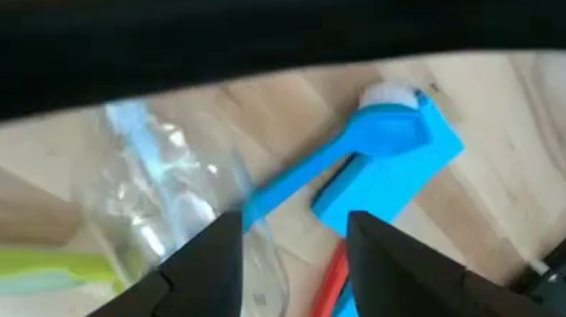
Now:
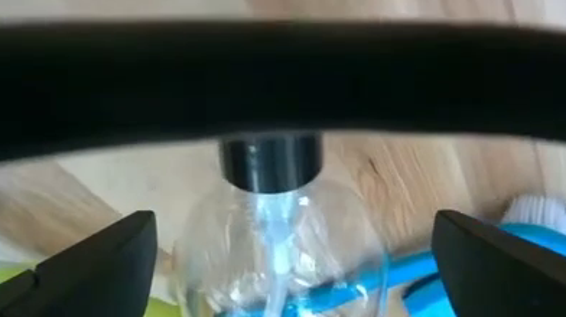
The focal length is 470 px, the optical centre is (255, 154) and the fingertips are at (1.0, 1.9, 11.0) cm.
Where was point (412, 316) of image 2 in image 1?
[321, 217]
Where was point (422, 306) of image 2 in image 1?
[329, 202]
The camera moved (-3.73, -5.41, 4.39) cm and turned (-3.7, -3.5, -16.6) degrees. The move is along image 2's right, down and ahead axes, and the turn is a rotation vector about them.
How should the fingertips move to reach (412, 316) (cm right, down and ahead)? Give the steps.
In image 1: (321, 217)
Lens distortion: small
Corrected for the turn = (321, 217) rotated by (3.7, 3.5, 16.6) degrees = (333, 208)
Disparity in y = 208 - 316 = -108 px
Pixels from centre = 208 - 154 = 54 px
Depth = (focal length * move down - pixels from centre * move ahead) / disparity = (470 * (-5.41) - 54 * 4.39) / (-108) = (-2542.7 - 237.06) / (-108) = -2779.76 / (-108) = 25.7 cm
Right of the camera = (x - centre x) * depth / focal length = (412 - 255) * 25.7 / 470 = 8.6 cm
Down from the camera = (y - centre y) * depth / focal length = (316 - 154) * 25.7 / 470 = 8.9 cm
Offset = (right, down, depth) - fingertips = (8.6, 8.9, 25.7) - (1.0, 1.9, 11.0) = (7.6, 7.0, 14.7) cm
Is that point where the fingertips would close? no
